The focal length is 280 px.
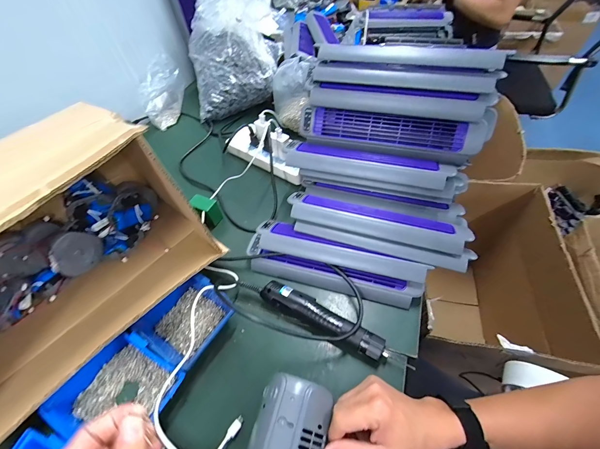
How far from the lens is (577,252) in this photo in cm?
78.0

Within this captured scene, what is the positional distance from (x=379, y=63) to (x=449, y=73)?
10.5 centimetres

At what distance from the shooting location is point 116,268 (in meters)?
0.490

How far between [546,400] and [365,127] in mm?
448

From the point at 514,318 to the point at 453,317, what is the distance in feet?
1.008

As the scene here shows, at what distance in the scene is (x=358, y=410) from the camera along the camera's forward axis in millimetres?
305

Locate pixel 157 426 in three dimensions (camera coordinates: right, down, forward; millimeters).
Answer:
(-172, 243, 335)

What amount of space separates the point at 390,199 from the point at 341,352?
0.925ft

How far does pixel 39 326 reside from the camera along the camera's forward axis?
438 mm

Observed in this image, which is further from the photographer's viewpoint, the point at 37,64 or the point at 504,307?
the point at 504,307

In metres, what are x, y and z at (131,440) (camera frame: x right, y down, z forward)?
(-0.133, 0.171, 0.219)

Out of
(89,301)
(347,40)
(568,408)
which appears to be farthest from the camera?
(347,40)

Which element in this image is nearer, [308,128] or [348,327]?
[348,327]

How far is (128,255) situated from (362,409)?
45.2cm

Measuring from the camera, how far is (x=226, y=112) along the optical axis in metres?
0.793

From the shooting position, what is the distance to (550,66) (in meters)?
1.208

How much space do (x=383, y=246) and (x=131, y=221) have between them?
449 mm

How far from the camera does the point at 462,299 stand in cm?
119.9

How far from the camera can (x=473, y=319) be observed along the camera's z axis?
47.01 inches

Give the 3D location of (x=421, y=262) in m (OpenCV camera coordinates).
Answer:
(0.189, 0.060, 0.431)

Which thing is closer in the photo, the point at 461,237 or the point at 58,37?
the point at 461,237

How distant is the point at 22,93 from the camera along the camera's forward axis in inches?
26.99

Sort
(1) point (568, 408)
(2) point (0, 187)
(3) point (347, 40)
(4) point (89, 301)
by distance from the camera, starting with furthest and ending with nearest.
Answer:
(3) point (347, 40) → (4) point (89, 301) → (2) point (0, 187) → (1) point (568, 408)
